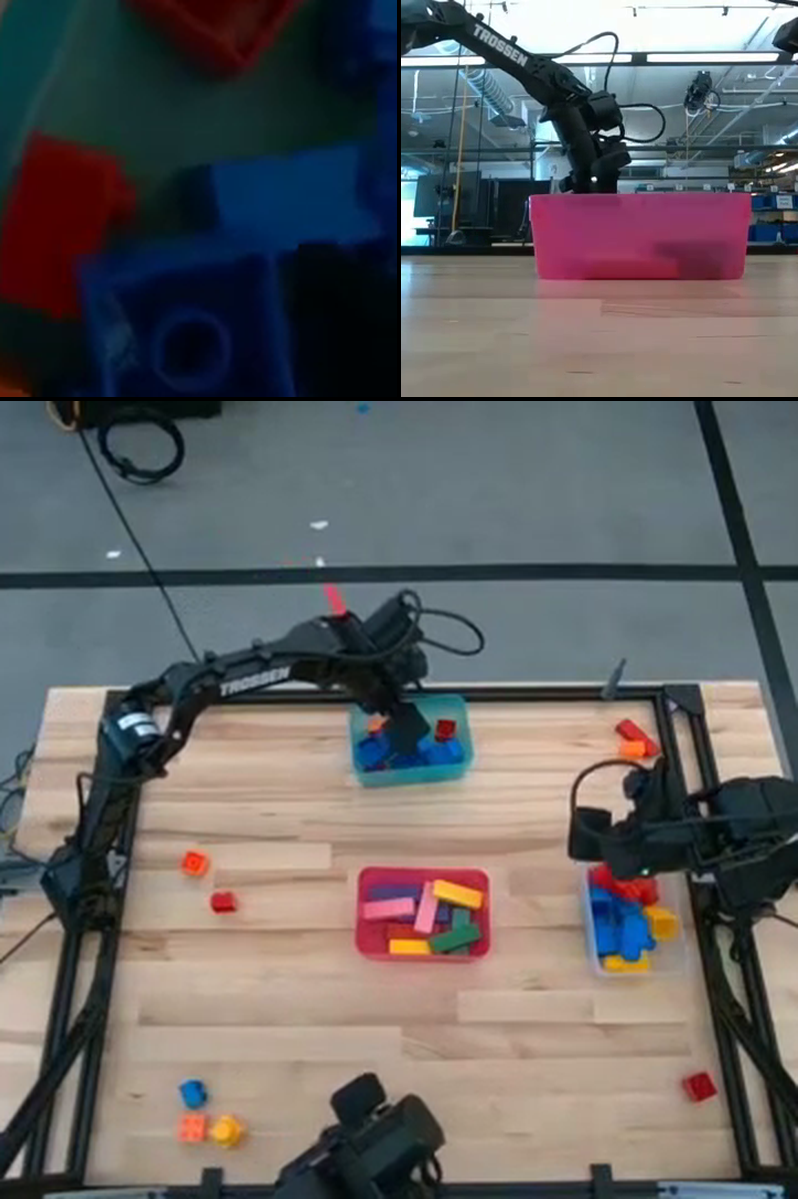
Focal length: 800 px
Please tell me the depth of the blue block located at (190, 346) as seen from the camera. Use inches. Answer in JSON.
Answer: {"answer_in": 5.8}
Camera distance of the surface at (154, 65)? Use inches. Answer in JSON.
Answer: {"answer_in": 7.1}
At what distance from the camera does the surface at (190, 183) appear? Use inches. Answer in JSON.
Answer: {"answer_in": 6.7}
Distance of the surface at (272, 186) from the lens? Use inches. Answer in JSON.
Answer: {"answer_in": 6.1}
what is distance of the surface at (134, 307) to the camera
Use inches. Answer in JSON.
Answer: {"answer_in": 5.7}
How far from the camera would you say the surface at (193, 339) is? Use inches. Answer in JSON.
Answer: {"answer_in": 5.8}
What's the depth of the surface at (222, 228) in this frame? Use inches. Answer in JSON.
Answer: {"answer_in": 6.1}
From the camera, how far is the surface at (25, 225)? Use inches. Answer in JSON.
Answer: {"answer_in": 5.8}
